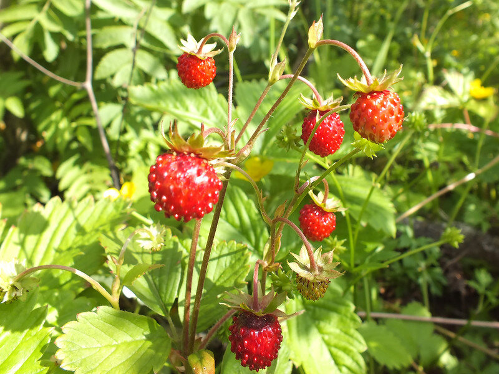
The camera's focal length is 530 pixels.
How long is the star-shaped sepal at column 375, row 83 in reality, in inches?
Answer: Around 0.4 inches.
Quick check: width of the wild strawberry at column 185, row 177, in inches?
Answer: Around 0.5 inches.
Estimate how far from the lens the star-shaped sepal at column 375, row 83 is. Measure in inches.
Answer: Around 3.6 inches.
